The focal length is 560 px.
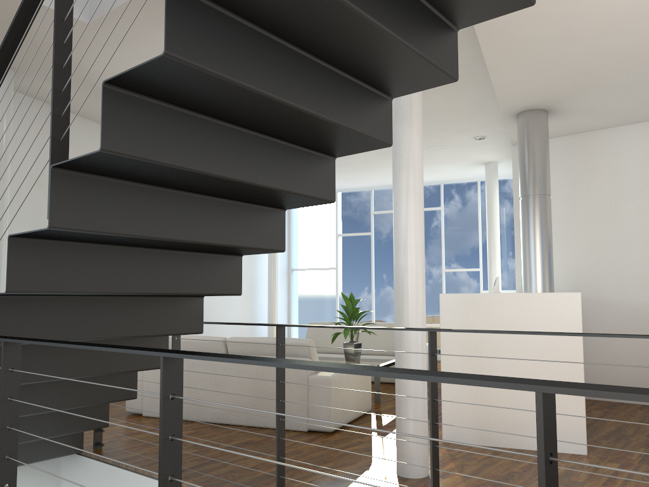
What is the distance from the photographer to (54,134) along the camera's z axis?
1504 millimetres

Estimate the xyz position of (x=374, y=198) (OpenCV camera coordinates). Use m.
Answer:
(0.73, -0.87, 8.13)

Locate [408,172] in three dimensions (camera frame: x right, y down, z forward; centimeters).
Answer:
(40, -40, 265)

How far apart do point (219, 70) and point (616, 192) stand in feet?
13.5

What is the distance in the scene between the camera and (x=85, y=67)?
12.6 feet

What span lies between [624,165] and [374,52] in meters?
3.70

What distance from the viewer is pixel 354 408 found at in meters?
3.74

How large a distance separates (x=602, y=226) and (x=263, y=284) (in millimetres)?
4519

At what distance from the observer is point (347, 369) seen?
0.78m

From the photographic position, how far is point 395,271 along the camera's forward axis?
2.67m

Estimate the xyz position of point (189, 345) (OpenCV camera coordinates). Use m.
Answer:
(-0.94, 0.61, 3.91)

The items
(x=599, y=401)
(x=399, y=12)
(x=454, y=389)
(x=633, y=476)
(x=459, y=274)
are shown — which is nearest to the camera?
(x=399, y=12)

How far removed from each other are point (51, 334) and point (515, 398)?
2.34 m

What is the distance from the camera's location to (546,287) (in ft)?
13.2

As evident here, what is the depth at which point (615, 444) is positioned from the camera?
3.12 metres

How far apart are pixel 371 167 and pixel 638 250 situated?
3186mm

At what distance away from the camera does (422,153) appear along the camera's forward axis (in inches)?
106

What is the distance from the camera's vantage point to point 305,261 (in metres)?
8.48

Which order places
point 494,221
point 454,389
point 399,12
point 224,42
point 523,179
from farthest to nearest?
point 494,221 > point 523,179 > point 454,389 > point 399,12 > point 224,42

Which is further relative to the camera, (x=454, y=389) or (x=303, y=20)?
(x=454, y=389)

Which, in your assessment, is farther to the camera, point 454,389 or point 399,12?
point 454,389

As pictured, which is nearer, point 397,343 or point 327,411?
point 397,343

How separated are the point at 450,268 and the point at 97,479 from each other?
564cm
